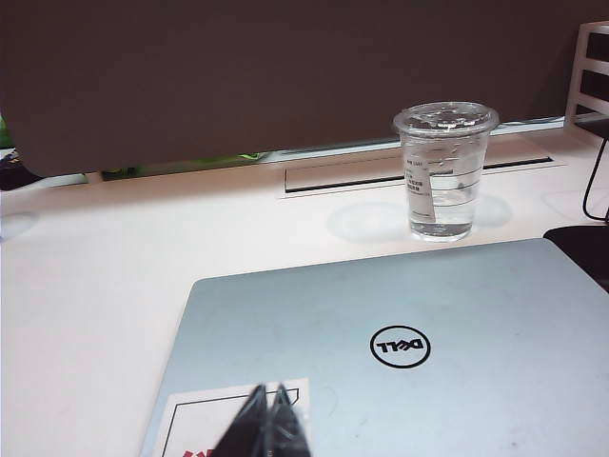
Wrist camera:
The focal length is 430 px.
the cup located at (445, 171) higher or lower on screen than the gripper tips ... higher
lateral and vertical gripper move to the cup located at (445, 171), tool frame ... right by 12.8 cm and down by 6.6 cm
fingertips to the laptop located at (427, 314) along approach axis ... 18.2 cm
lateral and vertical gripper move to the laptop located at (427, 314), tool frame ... right by 9.1 cm and down by 12.8 cm
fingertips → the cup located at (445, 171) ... 34.1 cm
